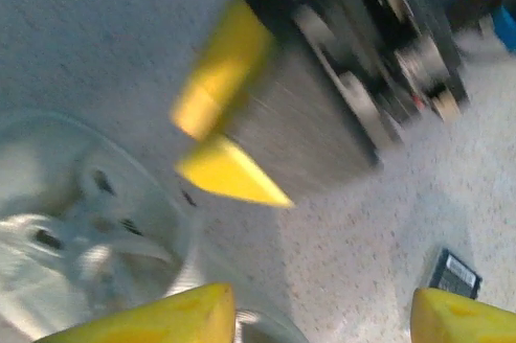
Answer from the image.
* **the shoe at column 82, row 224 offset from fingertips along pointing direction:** 3.6 in.
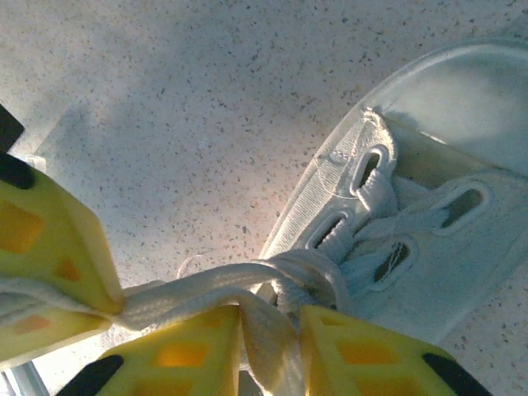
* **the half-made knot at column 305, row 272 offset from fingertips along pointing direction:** 0.7 in.
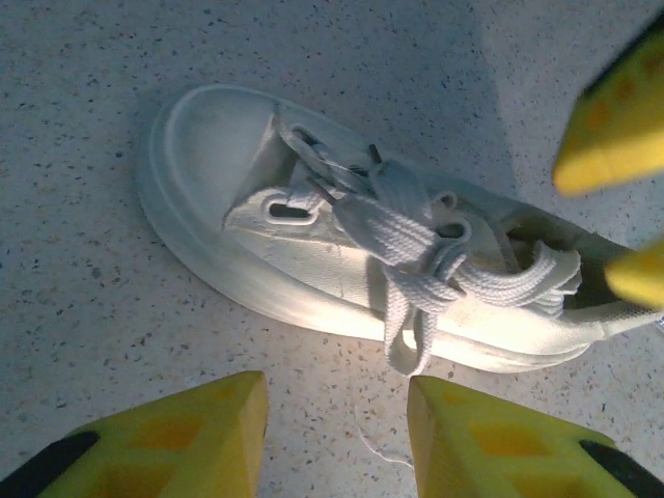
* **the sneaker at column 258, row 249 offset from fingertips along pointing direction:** 3.3 in.
